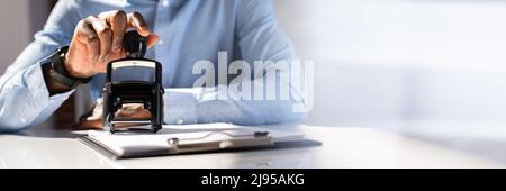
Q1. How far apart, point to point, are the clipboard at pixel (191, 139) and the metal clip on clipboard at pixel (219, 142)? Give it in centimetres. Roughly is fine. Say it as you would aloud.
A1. three centimetres

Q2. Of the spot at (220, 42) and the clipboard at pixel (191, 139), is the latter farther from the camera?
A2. no

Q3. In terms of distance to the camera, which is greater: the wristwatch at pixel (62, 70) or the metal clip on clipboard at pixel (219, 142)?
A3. the wristwatch

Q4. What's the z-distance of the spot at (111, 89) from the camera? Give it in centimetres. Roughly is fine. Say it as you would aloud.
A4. one hundred two centimetres

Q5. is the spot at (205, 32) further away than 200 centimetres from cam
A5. no

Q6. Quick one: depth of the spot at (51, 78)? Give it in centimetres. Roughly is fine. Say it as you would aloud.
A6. one hundred twenty centimetres

